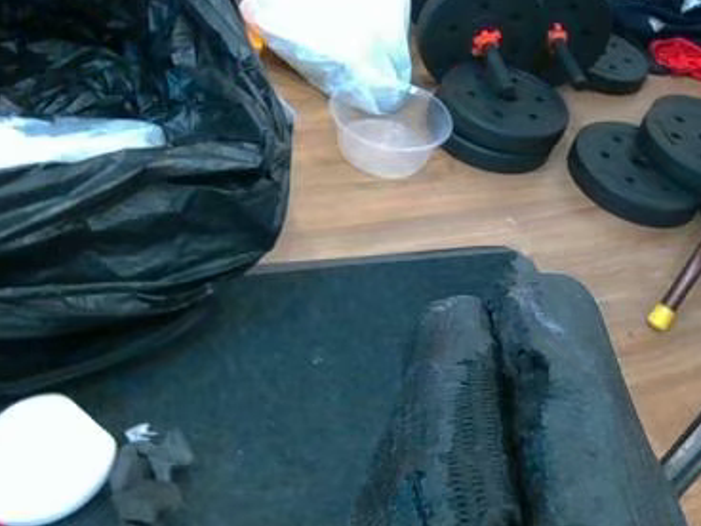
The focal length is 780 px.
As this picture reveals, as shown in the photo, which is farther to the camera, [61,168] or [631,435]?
[61,168]

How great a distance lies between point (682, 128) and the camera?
44.10 inches

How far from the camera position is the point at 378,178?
101.0 cm

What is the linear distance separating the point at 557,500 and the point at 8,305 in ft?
1.98

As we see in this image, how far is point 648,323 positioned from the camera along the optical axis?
90.9 cm

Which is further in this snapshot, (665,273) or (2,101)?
(665,273)

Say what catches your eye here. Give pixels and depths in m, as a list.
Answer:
- small white disc (44, 456): 0.629 m

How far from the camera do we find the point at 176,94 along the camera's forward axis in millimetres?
773

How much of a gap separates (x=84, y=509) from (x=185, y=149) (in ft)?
0.96

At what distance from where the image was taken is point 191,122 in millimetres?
745

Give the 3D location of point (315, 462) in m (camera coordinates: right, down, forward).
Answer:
(-0.028, 0.174, 0.707)

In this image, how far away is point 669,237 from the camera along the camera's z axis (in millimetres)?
1037

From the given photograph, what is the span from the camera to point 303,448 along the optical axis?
714 millimetres

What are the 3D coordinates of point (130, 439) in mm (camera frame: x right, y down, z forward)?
(-178, 143, 678)

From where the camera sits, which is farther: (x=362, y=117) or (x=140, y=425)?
(x=362, y=117)

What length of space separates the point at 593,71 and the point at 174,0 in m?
0.78

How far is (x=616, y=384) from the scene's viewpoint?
0.07 metres

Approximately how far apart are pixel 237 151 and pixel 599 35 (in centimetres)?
78.4
